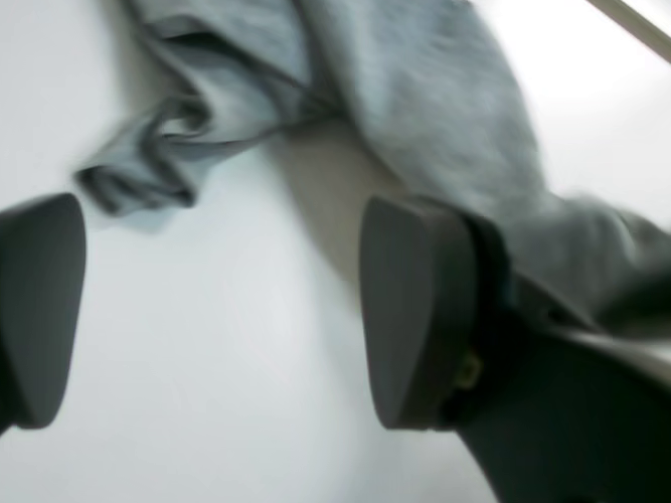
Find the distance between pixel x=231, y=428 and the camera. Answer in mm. about 235 millimeters
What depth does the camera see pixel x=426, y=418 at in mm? about 89 millimeters
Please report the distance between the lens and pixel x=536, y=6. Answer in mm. about 495 millimeters
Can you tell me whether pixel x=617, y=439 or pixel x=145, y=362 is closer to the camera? pixel x=617, y=439
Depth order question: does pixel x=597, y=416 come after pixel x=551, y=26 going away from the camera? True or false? false
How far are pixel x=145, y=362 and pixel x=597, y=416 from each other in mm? about 200 millimeters
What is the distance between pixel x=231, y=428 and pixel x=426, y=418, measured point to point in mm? about 165 millimeters
